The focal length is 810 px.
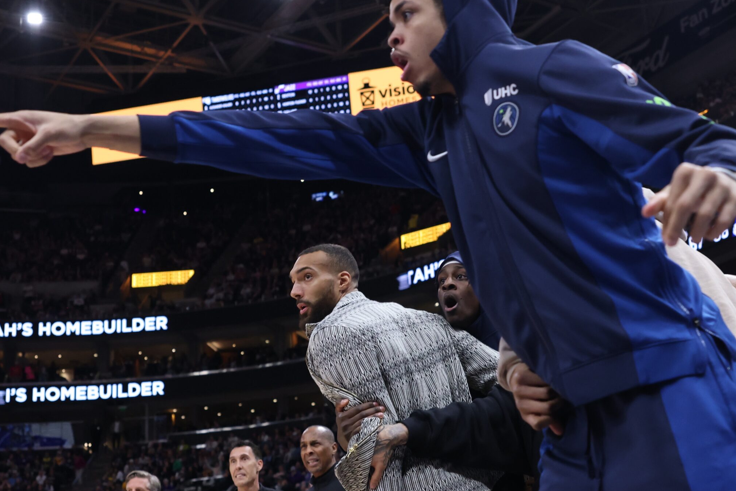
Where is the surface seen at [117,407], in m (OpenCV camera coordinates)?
(-8.67, 5.61, 27.95)

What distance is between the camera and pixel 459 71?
1.79 meters

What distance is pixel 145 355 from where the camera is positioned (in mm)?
31740

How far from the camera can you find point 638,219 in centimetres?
158

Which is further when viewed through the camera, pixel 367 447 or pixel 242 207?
pixel 242 207

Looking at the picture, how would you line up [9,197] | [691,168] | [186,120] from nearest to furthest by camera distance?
[691,168]
[186,120]
[9,197]

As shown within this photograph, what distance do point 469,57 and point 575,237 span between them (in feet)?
1.66

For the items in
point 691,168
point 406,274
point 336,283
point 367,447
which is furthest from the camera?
point 406,274

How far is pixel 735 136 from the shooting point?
135 centimetres

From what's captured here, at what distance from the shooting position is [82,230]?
32390 millimetres

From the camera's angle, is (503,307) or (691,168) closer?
(691,168)

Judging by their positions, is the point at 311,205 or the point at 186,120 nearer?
the point at 186,120

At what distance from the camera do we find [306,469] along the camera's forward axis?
18.4m

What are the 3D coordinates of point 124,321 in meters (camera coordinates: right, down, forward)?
(-8.19, 2.57, 27.11)

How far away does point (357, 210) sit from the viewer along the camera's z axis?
3039 cm

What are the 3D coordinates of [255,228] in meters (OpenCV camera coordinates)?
(-4.54, -0.68, 32.49)

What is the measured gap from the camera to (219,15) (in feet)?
85.1

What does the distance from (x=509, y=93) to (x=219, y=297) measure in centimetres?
2764

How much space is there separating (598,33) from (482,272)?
26.7m

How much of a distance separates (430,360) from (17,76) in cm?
2702

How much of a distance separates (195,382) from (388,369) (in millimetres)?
24678

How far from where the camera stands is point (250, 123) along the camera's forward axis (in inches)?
76.1

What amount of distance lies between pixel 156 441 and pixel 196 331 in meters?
4.45
